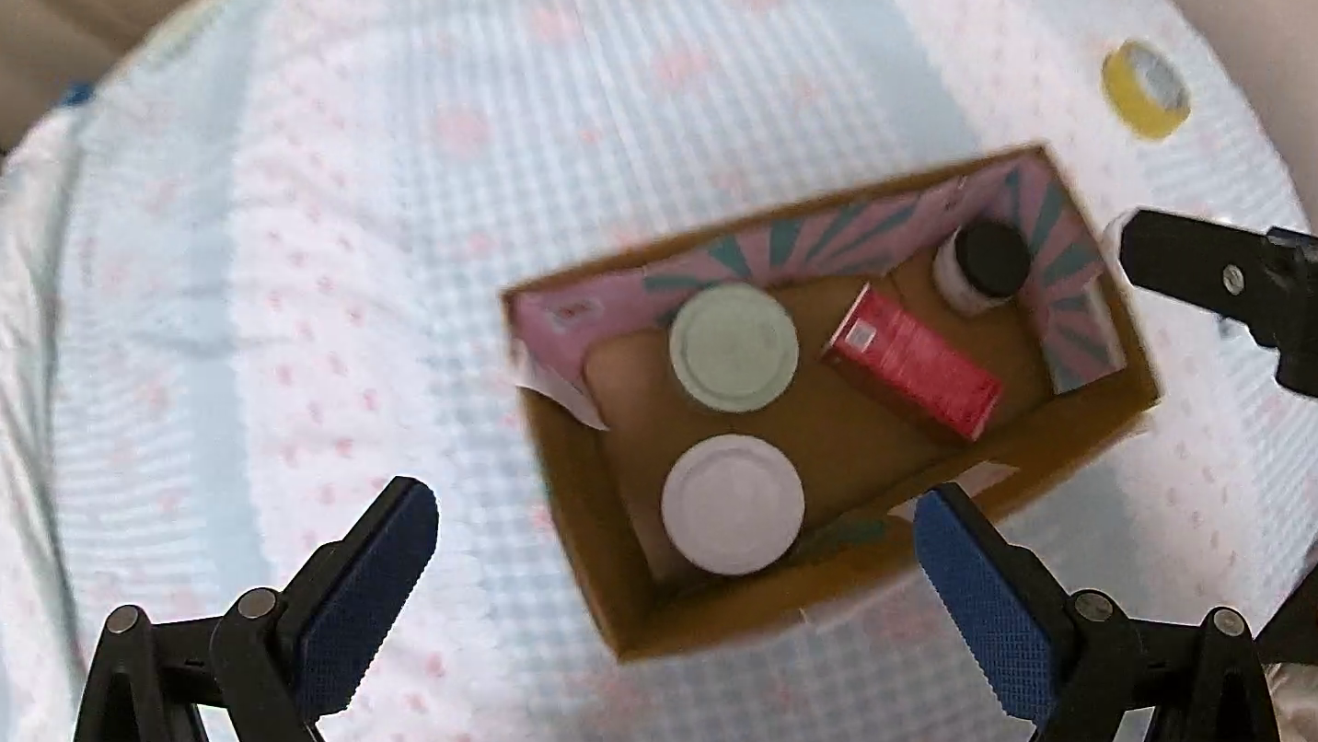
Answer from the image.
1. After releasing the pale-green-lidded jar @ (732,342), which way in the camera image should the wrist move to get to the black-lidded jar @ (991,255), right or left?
Right.
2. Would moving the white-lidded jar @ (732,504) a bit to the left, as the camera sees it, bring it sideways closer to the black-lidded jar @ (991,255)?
No.
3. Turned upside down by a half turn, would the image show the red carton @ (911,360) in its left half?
Yes.
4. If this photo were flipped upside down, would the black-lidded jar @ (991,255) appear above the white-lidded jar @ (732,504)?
No.
